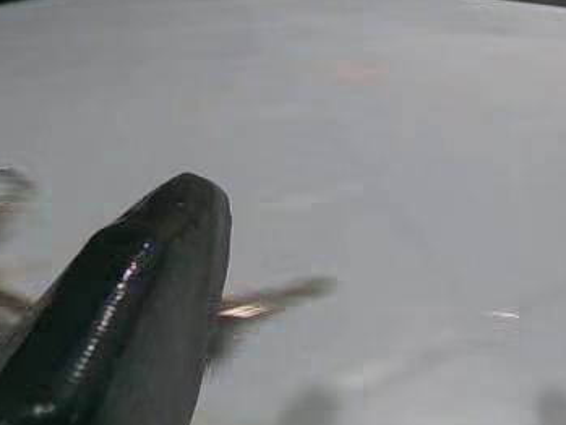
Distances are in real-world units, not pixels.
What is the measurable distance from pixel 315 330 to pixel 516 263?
95mm

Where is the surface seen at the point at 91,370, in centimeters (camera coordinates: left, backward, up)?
(1.7, -6.2, -1.4)

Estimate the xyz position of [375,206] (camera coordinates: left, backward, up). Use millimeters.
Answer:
(-44, -310, 3)

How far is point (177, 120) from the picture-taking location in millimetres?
399

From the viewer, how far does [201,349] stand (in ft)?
0.302

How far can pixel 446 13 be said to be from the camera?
73.1cm

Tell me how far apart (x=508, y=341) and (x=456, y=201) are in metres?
0.102

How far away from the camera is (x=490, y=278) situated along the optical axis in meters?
0.258

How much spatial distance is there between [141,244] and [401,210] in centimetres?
24.2

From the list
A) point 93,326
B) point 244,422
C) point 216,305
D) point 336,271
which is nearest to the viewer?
point 93,326

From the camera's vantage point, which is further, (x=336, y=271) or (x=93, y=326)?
(x=336, y=271)

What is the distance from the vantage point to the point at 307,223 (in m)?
0.296

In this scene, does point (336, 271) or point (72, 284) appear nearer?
point (72, 284)

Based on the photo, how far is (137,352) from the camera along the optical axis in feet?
0.221

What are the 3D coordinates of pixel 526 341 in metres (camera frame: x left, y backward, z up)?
(-0.085, -0.225, -0.045)

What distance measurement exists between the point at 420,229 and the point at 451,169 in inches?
2.74

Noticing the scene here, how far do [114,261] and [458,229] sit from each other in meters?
0.240

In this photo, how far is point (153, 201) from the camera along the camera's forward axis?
0.089 m

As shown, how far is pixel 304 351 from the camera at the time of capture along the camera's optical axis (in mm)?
223

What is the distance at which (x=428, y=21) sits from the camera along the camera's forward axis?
2.304 ft

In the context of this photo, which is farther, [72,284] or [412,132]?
[412,132]

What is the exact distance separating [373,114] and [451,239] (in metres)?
0.155

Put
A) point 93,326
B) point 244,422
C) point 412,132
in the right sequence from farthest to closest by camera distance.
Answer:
1. point 412,132
2. point 244,422
3. point 93,326
